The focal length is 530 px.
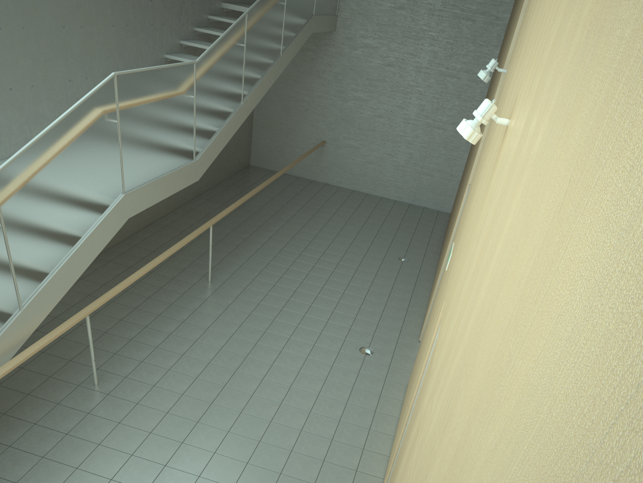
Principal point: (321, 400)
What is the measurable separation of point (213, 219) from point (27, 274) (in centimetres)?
331

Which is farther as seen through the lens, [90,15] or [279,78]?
[279,78]

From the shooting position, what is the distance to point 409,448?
268 cm

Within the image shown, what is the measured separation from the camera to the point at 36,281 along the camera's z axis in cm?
432

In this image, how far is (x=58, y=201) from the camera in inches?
169

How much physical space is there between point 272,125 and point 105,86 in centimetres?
798

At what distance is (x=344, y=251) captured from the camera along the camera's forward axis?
30.0ft

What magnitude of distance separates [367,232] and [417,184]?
2479mm

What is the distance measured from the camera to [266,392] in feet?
18.8

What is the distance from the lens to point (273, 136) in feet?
38.6

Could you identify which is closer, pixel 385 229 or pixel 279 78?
pixel 385 229

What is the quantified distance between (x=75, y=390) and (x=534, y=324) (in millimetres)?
5290

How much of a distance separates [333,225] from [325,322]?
145 inches

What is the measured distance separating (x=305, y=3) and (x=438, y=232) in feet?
14.7

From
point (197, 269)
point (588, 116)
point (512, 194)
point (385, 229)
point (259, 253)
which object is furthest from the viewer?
point (385, 229)

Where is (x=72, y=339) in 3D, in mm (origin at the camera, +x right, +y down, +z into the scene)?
(-2777, -685, 5950)

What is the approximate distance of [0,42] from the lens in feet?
16.9

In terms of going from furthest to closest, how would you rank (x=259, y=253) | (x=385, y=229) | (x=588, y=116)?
(x=385, y=229) > (x=259, y=253) > (x=588, y=116)

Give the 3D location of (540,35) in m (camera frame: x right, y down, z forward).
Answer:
(0.85, -1.42, 2.08)

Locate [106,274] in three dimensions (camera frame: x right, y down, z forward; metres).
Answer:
(-2.91, -1.72, 7.23)

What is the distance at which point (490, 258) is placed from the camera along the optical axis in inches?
62.5

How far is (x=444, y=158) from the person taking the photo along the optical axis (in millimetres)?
11125

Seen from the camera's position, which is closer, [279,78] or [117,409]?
[117,409]
